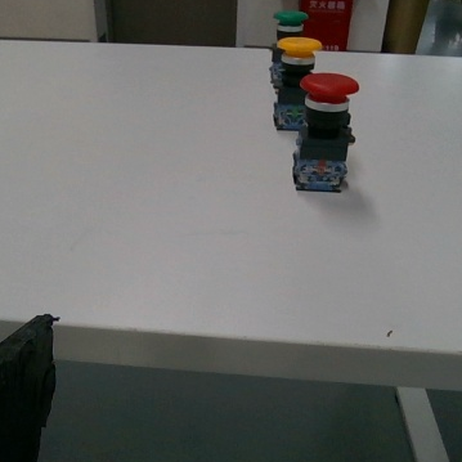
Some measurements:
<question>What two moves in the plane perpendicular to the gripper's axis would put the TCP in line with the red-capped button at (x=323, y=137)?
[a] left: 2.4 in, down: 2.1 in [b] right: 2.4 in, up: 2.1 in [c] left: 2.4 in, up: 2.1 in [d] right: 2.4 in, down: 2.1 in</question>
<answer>d</answer>
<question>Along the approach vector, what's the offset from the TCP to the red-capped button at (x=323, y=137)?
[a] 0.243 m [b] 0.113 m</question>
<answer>a</answer>
